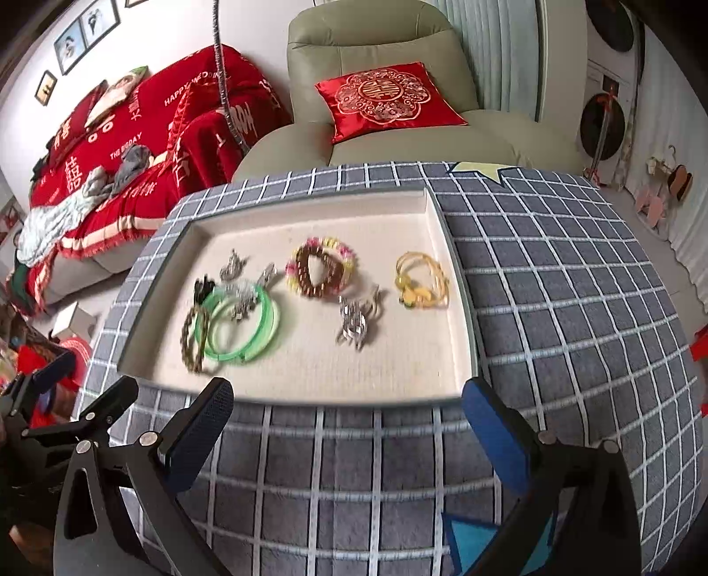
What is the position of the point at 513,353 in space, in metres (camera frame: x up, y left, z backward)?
(-0.038, -0.124, -0.174)

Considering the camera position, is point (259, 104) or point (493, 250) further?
point (259, 104)

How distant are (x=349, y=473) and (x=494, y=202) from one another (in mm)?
317

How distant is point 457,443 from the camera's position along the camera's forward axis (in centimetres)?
14.7

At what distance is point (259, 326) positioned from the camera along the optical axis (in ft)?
0.654

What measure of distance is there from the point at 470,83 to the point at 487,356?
3.975 ft

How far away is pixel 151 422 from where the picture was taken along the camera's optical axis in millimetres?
181

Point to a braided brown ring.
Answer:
(193, 337)

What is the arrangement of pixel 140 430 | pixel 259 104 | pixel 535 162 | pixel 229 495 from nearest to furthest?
pixel 229 495 → pixel 140 430 → pixel 535 162 → pixel 259 104

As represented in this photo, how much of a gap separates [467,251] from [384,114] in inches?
25.58

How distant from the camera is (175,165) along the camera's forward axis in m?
0.674

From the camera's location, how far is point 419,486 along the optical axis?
5.33 inches

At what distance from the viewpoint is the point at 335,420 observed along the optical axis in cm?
17.0

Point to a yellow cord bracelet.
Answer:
(421, 286)

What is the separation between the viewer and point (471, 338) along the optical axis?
0.509 ft

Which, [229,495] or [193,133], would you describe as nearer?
[229,495]

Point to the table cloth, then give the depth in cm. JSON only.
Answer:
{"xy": [575, 288], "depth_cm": 19.3}

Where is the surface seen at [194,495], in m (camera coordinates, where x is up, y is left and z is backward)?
(-0.145, 0.115, -0.143)

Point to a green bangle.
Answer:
(241, 326)

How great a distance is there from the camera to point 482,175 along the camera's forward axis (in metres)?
0.319

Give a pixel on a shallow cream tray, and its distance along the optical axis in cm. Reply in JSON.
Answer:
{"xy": [310, 386], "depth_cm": 18.5}

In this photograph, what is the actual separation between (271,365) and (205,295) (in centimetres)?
10.0
